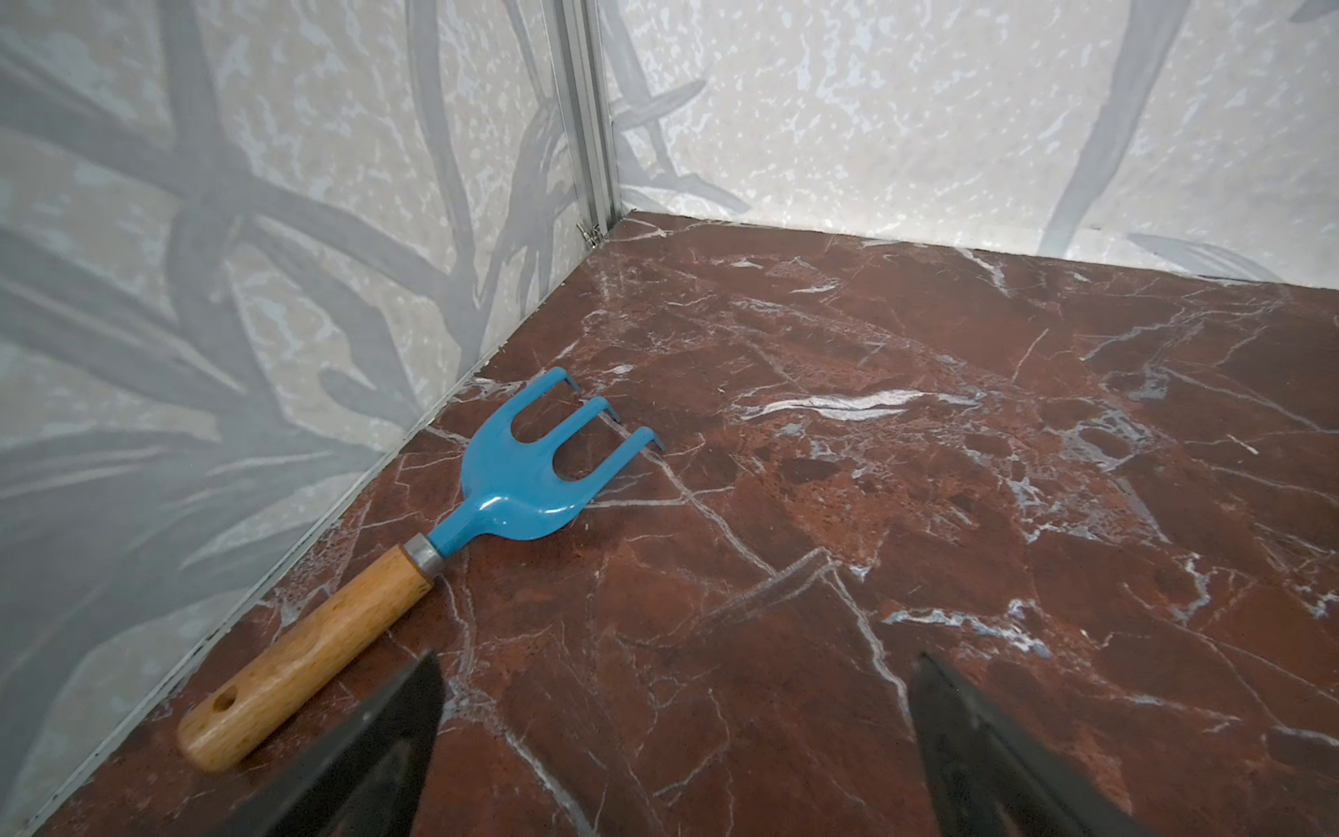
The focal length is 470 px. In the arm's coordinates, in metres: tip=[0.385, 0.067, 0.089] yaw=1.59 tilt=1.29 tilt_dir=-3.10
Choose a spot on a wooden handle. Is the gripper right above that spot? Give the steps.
Wooden handle: at (234, 719)
Going straight down, the gripper lands at: (681, 787)
Gap right in the image ≈ -0.146 m
Gap up in the image ≈ 0.016 m
Image right, in the arm's axes = (cos(yaw), sin(yaw)) = (cos(1.59), sin(1.59)) = (-0.019, 1.000)
Image up, in the arm's axes = (-sin(yaw), cos(yaw)) = (-1.000, -0.019)
Move = gap right × image right + gap up × image up = -0.146 × (-0.019, 1.000) + 0.016 × (-1.000, -0.019) = (-0.013, -0.146) m
New position = tip + move = (0.385, 0.067) + (-0.013, -0.146) = (0.372, -0.079) m
Length of the move = √((-0.013)² + (-0.146)²) = 0.147 m
Lined up (within 0.02 m)? 0.147 ≥ 0.02, so no
